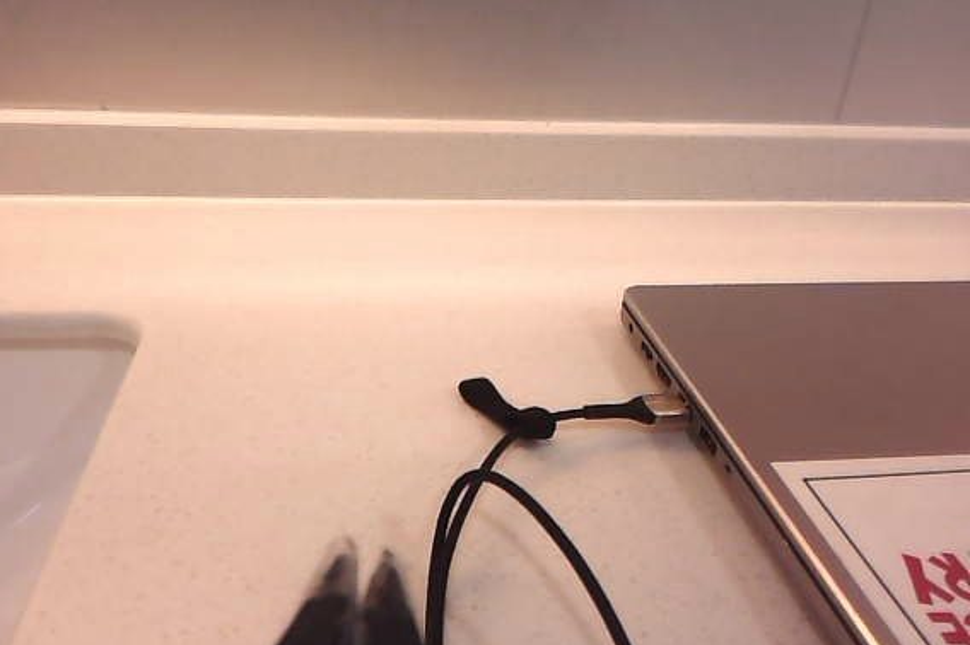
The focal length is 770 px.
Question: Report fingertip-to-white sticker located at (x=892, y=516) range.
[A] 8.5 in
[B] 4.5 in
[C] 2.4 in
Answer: A

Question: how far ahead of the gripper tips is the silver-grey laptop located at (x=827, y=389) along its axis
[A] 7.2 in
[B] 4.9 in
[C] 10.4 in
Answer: A

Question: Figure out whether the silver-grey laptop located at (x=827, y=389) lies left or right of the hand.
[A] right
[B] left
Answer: A

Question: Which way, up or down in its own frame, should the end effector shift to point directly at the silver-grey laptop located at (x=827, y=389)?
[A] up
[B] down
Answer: B

